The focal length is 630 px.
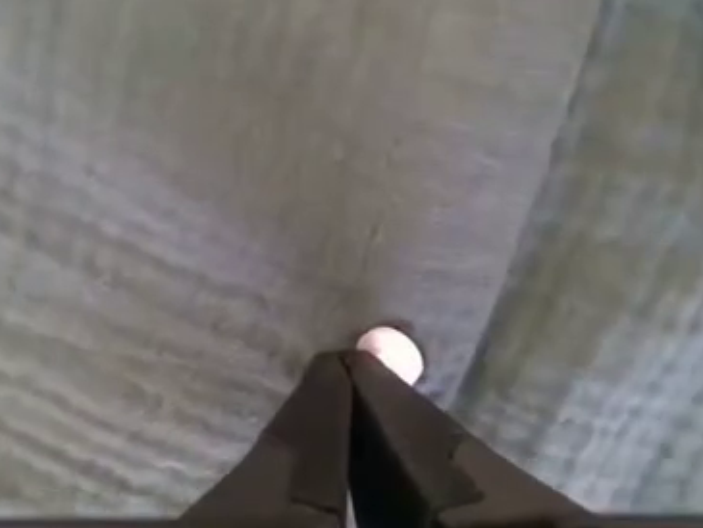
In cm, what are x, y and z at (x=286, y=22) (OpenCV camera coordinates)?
(-1.0, -3.6, 9.5)

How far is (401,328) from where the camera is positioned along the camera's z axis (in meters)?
0.108

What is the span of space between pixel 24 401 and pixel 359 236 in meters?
0.065

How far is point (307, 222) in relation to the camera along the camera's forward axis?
102 mm

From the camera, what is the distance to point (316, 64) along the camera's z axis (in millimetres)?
97

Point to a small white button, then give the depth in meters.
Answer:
(388, 343), 0.105 meters

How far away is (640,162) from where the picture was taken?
0.106 metres

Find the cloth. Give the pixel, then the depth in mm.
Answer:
(338,320), 106 mm

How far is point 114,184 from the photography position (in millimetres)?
97

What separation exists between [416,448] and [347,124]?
0.052 metres

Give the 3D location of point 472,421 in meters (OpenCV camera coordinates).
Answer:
(0.021, 0.028, 0.112)

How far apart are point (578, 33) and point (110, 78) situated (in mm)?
72

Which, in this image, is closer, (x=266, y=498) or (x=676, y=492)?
(x=266, y=498)

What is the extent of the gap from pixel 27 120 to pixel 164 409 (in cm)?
5.3

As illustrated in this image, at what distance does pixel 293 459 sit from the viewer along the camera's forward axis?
65mm

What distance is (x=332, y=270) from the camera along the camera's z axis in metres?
0.104

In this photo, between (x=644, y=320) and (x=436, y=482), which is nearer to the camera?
(x=436, y=482)

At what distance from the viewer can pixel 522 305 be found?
10.9 centimetres

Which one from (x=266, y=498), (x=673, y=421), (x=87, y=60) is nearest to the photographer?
(x=266, y=498)
